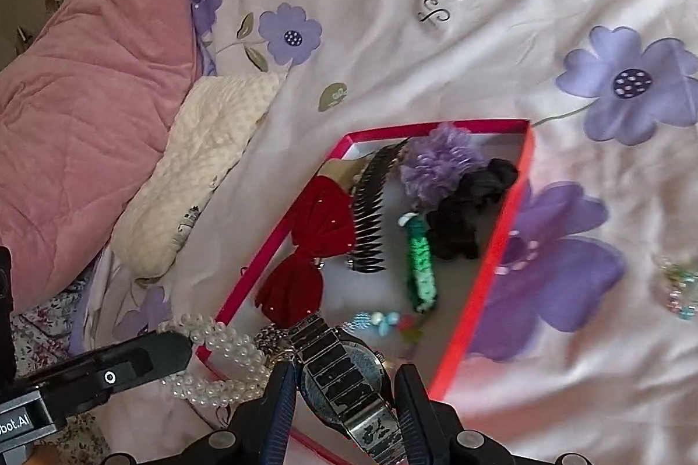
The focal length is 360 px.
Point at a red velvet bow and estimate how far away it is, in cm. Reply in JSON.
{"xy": [323, 222], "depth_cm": 28.0}
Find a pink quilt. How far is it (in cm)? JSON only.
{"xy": [44, 164], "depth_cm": 42.0}
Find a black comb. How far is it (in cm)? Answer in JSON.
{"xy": [365, 259], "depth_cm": 27.6}
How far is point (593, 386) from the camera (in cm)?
14.5
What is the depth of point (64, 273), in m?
0.493
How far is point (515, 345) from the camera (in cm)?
18.6
